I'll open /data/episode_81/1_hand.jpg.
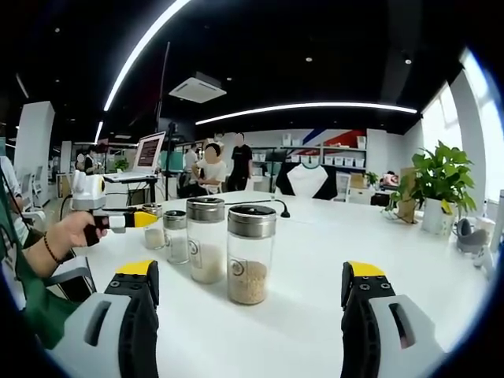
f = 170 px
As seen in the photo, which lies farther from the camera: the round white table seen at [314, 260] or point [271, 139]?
Point [271, 139], I'd say.
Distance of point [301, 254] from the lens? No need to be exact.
It's about 31cm away.
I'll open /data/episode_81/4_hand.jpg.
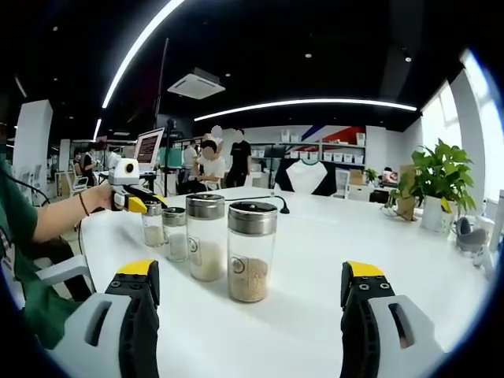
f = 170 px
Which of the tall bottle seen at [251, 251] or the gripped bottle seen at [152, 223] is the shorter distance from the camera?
The nearer one is the tall bottle.
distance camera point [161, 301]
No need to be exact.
Its depth is about 15cm.
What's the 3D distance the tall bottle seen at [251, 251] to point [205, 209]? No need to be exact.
Just about 7cm.
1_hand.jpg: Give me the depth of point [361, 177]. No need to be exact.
Looks like 239cm.
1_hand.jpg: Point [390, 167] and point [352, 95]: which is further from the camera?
Point [390, 167], it's more distant.
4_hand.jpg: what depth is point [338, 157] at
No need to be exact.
Point [338, 157] sits about 425cm away.
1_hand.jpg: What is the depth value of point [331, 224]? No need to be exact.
51cm.
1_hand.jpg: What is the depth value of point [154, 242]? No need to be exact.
That's 29cm.
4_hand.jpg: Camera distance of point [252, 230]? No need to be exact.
Point [252, 230] sits about 16cm away.
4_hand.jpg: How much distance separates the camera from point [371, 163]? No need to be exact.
Close to 374cm.
